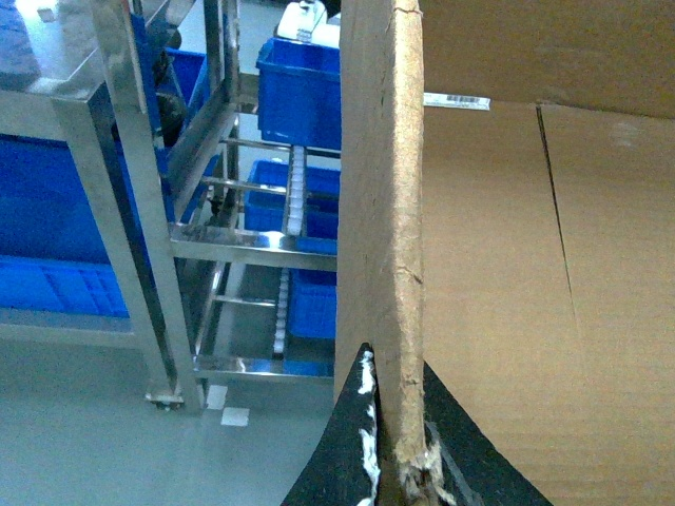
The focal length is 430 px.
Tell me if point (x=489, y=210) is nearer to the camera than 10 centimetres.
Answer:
no
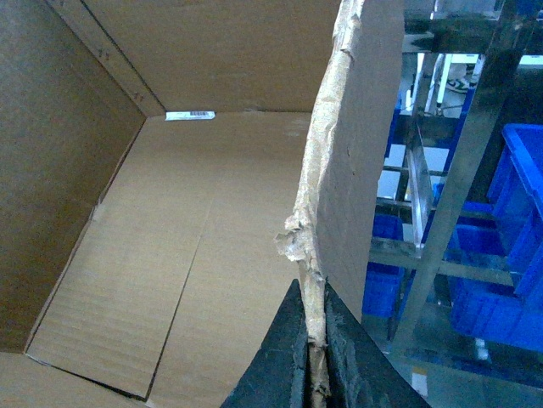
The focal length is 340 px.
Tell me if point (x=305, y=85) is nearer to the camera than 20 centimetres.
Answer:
no
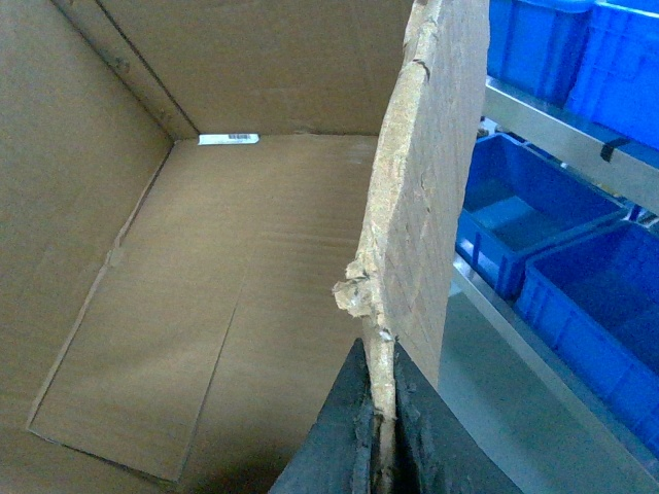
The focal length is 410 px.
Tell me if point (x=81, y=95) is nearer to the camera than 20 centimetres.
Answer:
no
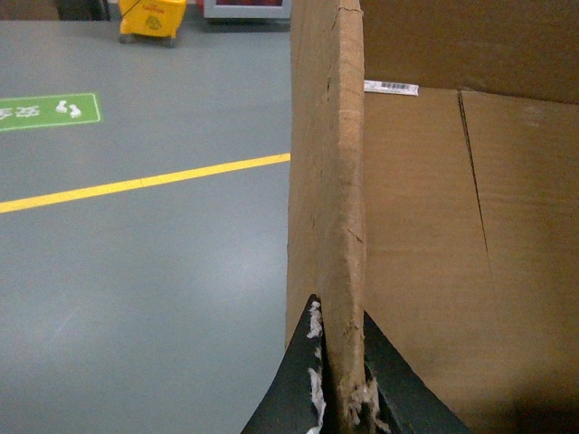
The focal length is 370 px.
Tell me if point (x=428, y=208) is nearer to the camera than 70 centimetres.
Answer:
yes
